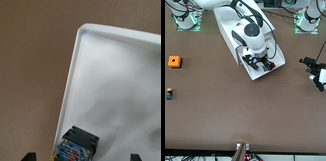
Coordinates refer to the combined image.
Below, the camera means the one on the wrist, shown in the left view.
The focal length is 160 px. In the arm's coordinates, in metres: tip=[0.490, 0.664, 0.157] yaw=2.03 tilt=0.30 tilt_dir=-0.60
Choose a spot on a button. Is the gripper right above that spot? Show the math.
Button: at (73, 155)
Spot straight below the gripper: (84, 158)
Gap right in the picture ≈ -0.008 m
Gap up in the picture ≈ 0.007 m
Picture right, in the arm's axes = (cos(yaw), sin(yaw)) = (cos(2.03), sin(2.03)) = (-0.443, 0.896)
Picture up, in the arm's axes = (-sin(yaw), cos(yaw)) = (-0.896, -0.443)
Move = gap right × picture right + gap up × picture up = -0.008 × (-0.443, 0.896) + 0.007 × (-0.896, -0.443) = (-0.003, -0.010) m
New position = tip + move = (0.490, 0.664) + (-0.003, -0.010) = (0.487, 0.654) m
Distance to move = √((-0.003)² + (-0.010)²) = 0.010 m
Lined up (within 0.02 m)? 0.010 < 0.02, so yes
